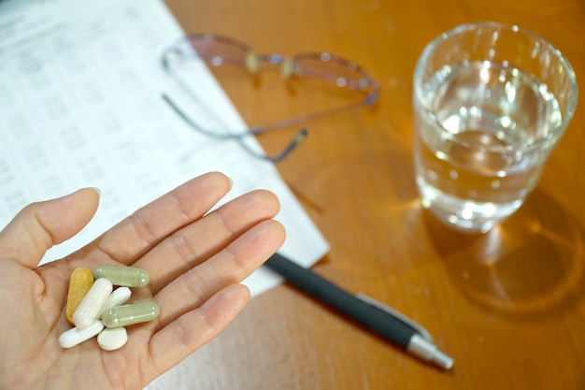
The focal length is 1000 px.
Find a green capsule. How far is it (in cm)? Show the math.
Position in the image: (123, 276)
Edge pixels: (93, 271), (149, 280)
Apparent size = √((149 − 93)² + (280 − 271)²) = 57 px
Actual size ≈ 2.4 cm
Distance = focal length × actual size ÷ apparent size = 1000 × 2.4 ÷ 57 = 42.1 cm
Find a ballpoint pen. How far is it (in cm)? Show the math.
Position in the image: (363, 311)
Edge pixels: (268, 259), (451, 362)
Apparent size = √((451 − 268)² + (362 − 259)²) = 210 px
Actual size ≈ 9.4 cm
Distance = focal length × actual size ÷ apparent size = 1000 × 9.4 ÷ 210 = 44.8 cm
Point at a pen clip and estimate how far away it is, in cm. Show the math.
Position in the image: (397, 316)
Edge pixels: (358, 293), (434, 340)
Apparent size = √((434 − 358)² + (340 − 293)²) = 89 px
Actual size ≈ 4.0 cm
Distance = focal length × actual size ÷ apparent size = 1000 × 4.0 ÷ 89 = 44.9 cm
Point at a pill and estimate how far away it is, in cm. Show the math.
Position in the image: (130, 314)
Edge pixels: (102, 319), (158, 309)
Apparent size = √((158 − 102)² + (319 − 309)²) = 57 px
Actual size ≈ 2.4 cm
Distance = focal length × actual size ÷ apparent size = 1000 × 2.4 ÷ 57 = 42.1 cm
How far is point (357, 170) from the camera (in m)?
0.497
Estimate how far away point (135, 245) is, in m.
0.444
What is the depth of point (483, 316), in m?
0.454
